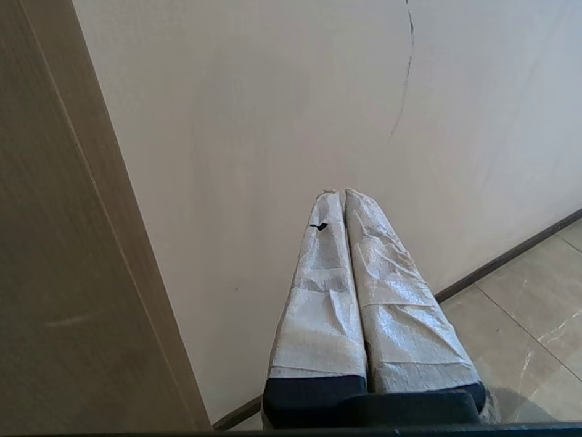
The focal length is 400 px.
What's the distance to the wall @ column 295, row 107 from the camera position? In camera coordinates, the wall @ column 295, row 107 has a depth of 0.441 m.
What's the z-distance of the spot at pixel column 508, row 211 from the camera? From the lens, the spot at pixel column 508, row 211 is about 0.970 m away.
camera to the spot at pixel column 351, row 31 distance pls The spot at pixel column 351, row 31 lies at roughly 0.418 m from the camera.
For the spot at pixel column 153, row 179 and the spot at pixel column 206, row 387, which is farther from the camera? In terms of distance to the camera, between the spot at pixel column 153, row 179 and the spot at pixel column 206, row 387 the larger belongs to the spot at pixel column 206, row 387.
